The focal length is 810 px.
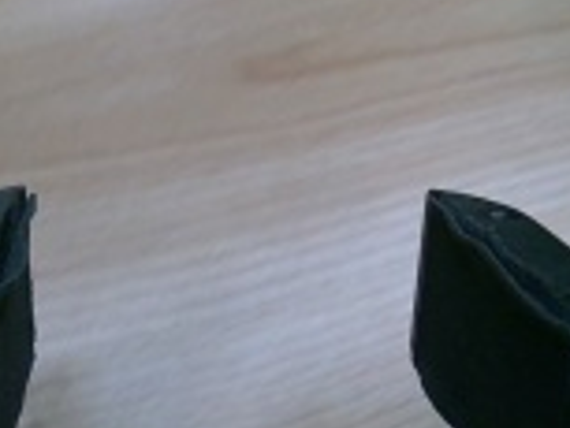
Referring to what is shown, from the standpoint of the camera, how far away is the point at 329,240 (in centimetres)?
14.8

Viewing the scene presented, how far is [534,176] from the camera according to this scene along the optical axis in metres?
0.162

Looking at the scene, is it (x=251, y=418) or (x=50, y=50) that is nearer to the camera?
(x=251, y=418)

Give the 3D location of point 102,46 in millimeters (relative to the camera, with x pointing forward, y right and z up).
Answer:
(159, -37, 34)

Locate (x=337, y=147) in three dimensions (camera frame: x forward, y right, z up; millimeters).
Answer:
(157, 9, 13)

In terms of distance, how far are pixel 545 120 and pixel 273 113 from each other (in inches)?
2.11

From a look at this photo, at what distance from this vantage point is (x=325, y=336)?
0.458ft

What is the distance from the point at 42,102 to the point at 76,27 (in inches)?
0.75

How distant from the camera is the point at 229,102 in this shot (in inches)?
6.21

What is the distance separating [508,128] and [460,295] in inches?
3.19

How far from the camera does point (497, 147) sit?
163 mm

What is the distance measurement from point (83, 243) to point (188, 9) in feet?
0.187

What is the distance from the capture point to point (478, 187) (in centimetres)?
15.8

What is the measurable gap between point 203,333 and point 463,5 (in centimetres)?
9.2

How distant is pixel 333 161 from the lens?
15.6 centimetres

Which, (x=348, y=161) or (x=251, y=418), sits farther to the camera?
(x=348, y=161)

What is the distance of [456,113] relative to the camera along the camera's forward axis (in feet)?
0.542

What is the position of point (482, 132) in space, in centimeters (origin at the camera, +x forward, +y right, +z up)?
(16.4, 3.7, 1.6)

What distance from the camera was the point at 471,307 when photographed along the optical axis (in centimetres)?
9.0

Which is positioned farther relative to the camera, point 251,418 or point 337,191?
point 337,191

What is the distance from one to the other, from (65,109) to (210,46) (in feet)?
0.107
